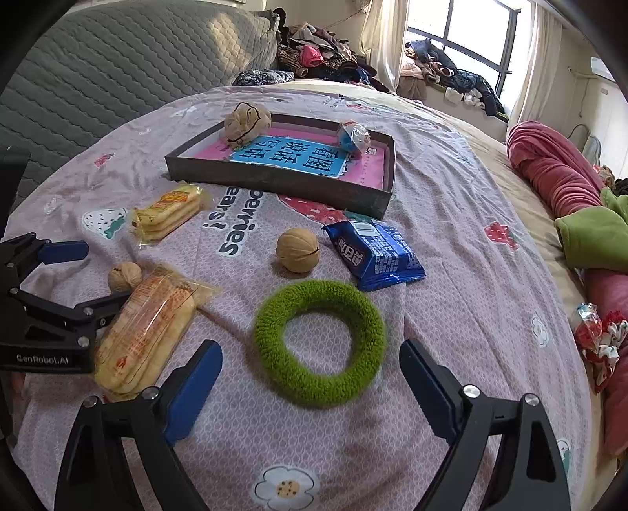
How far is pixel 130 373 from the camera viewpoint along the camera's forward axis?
0.298ft

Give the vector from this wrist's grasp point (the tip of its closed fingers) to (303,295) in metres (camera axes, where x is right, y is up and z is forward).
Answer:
(-0.006, 0.024, 0.017)

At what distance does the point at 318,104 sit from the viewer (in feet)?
1.829

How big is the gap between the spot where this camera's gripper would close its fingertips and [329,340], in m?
0.020

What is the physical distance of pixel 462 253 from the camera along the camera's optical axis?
8.71 inches

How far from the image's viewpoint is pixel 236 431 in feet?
0.338

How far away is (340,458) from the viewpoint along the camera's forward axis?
0.336ft

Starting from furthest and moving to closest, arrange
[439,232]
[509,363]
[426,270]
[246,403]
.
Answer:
[439,232]
[426,270]
[509,363]
[246,403]

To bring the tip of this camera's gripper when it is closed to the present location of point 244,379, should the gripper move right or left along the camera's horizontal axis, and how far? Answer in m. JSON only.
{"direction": "left", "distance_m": 0.039}

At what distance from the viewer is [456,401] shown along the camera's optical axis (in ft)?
0.198

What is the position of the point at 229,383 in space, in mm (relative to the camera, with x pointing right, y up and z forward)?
(-46, -61, 120)

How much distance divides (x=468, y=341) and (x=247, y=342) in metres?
0.159

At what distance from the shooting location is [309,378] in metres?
0.113

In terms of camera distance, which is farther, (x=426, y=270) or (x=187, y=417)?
(x=426, y=270)

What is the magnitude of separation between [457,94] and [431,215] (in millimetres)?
2743

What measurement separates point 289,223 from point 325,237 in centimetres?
3.7

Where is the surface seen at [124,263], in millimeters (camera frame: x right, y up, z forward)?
(-153, 10, 153)

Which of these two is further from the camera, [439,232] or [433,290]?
[439,232]

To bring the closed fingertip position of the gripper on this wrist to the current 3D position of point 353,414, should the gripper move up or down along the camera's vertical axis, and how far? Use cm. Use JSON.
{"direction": "down", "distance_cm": 4.2}

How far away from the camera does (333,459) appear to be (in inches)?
4.00

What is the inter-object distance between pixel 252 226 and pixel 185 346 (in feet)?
0.423

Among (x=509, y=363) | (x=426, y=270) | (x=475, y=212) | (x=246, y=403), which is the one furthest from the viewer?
(x=475, y=212)

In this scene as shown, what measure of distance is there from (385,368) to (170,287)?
5.54 inches

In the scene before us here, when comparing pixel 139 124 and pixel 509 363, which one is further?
pixel 139 124

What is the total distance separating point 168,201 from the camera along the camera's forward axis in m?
0.201

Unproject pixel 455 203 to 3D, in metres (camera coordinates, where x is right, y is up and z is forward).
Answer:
(0.209, 0.104, 0.295)

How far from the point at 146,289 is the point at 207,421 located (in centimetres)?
8.7
